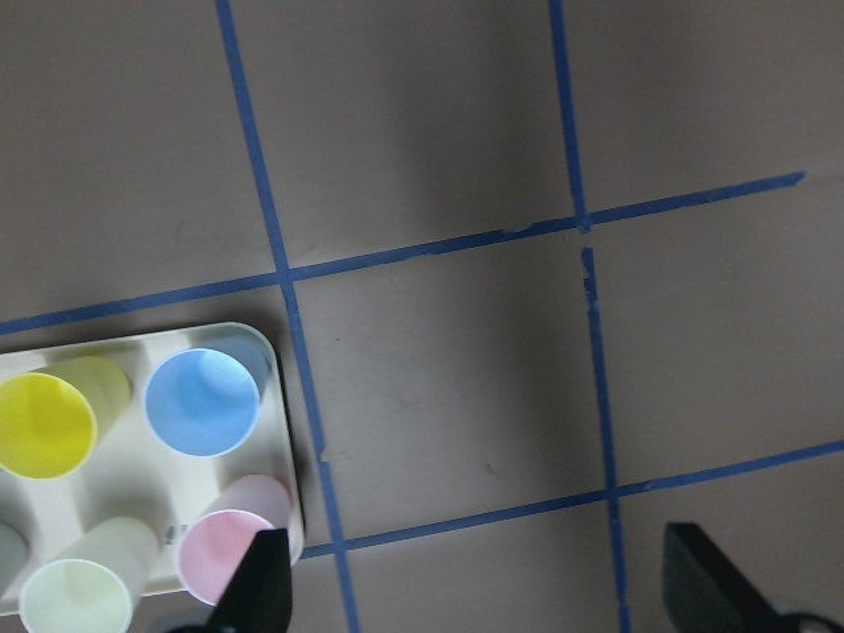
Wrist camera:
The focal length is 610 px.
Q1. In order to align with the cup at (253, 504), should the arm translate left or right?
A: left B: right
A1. A

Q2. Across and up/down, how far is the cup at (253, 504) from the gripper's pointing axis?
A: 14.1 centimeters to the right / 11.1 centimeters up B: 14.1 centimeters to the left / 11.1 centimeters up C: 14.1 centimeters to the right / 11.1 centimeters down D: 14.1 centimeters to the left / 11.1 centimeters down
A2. D

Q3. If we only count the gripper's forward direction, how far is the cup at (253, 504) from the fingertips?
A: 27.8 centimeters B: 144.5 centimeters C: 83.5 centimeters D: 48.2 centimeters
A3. A

